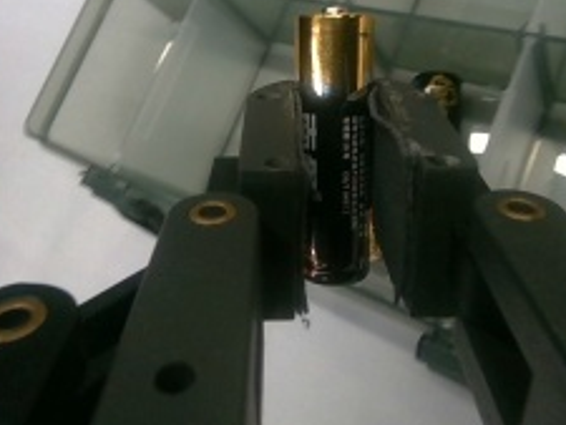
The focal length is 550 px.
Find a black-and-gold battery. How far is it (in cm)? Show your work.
Position in the image: (333, 46)
Edges: (329, 283), (335, 9)
Span in the image = √((335 - 329)² + (283 - 9)²) = 274 px
Real span ≈ 4.5 cm
Depth = focal length · real span / span in the image = 550 · 4.5 / 274 = 9.0 cm
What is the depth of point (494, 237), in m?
0.067
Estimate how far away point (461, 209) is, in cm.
7.6
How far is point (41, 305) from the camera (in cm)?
6.0
